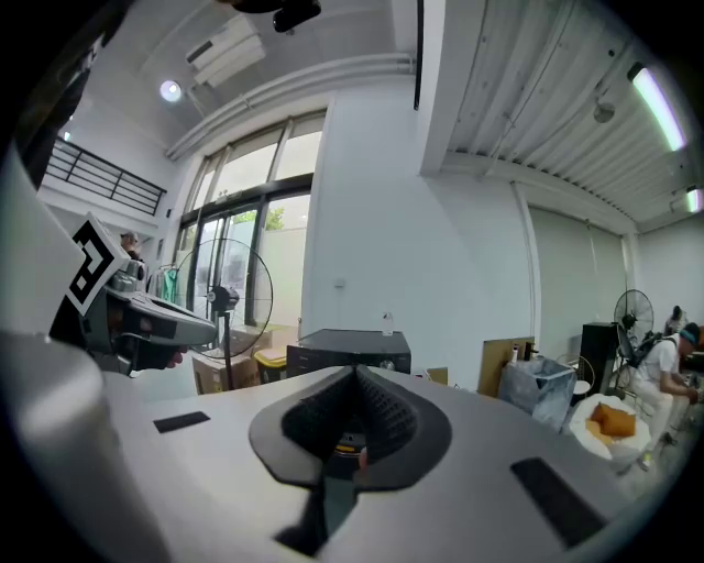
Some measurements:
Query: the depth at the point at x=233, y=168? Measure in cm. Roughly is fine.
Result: 259 cm, roughly.
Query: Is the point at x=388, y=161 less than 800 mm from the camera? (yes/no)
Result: No.
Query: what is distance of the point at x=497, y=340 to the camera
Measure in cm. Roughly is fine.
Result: Close to 127 cm.
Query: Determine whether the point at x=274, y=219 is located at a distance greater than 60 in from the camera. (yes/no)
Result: Yes.
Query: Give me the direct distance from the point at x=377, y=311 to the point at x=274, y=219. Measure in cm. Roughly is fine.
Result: Around 197 cm.
